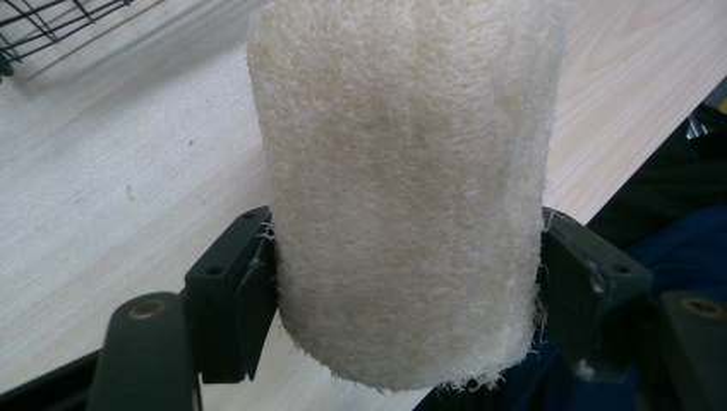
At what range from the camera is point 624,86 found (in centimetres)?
22.1

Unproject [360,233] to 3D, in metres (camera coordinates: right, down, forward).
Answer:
(-0.001, 0.005, 0.068)

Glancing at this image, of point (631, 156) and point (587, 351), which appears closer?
point (587, 351)

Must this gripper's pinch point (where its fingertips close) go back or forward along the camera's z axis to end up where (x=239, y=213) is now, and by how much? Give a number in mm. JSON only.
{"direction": "forward", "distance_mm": 41}

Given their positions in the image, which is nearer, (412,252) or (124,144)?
(412,252)

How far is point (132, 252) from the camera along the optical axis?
0.469ft

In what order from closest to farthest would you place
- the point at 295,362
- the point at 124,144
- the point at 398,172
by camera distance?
the point at 398,172
the point at 124,144
the point at 295,362

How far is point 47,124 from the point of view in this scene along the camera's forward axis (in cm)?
13.2

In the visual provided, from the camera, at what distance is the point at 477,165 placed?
2.48 inches

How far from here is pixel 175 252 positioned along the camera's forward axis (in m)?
0.148

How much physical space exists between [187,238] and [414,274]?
11.3 cm

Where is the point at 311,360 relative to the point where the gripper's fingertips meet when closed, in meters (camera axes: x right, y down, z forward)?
(-0.033, 0.062, 0.054)

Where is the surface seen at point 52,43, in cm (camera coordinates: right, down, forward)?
(-10.8, -5.6, 12.8)

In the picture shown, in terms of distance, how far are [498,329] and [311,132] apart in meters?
0.054

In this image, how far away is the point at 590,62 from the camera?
212 millimetres

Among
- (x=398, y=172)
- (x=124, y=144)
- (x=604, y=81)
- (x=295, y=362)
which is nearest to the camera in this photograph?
(x=398, y=172)

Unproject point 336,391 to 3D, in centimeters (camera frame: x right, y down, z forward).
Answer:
(-1.2, 8.6, 17.2)

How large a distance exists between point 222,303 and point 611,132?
23.8 cm

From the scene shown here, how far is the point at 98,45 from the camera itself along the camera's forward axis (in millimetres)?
136

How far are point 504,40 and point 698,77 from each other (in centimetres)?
27.5

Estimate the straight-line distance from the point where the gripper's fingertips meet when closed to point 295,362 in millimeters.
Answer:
90

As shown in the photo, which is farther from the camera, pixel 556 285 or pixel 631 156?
pixel 631 156

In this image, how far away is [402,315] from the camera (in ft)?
0.236

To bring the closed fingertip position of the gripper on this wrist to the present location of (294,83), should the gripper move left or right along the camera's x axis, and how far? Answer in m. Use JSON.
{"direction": "left", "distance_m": 0.021}

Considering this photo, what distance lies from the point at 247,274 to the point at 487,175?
4.9 centimetres

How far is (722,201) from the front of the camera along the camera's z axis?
28.5 centimetres

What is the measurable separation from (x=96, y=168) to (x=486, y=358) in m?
0.146
